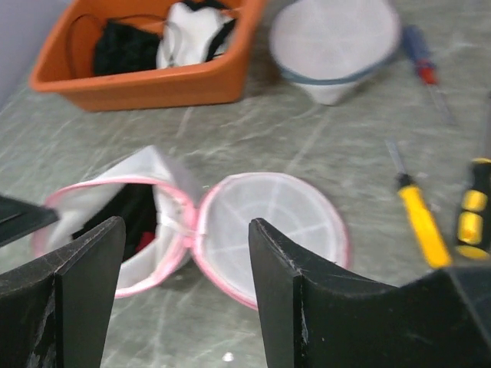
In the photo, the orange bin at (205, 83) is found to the right of the gripper.
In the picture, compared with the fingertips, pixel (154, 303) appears lower.
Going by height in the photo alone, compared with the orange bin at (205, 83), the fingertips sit lower.
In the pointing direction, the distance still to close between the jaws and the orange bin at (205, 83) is 12.3 inches.
